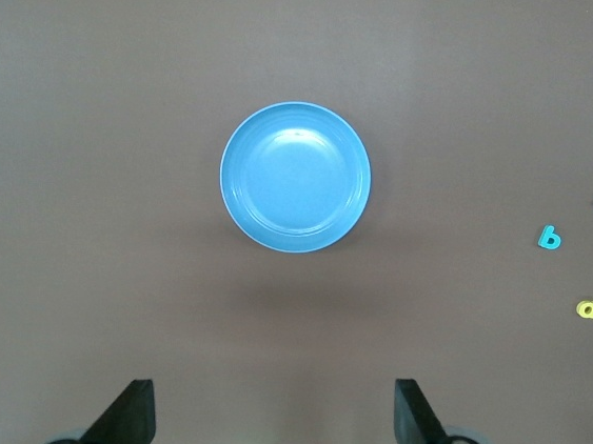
> Give me the range from the camera to the spot at pixel (437, 320). I need it in mm. A rough figure will do. Digits only.
590
> What's the camera depth reading for the spot at pixel (589, 158) (mm)? A rough figure will do. Digits only.
533
> Compare the depth of the spot at pixel (386, 46) and the spot at pixel (99, 316); which is closer to the camera?
spot at pixel (386, 46)
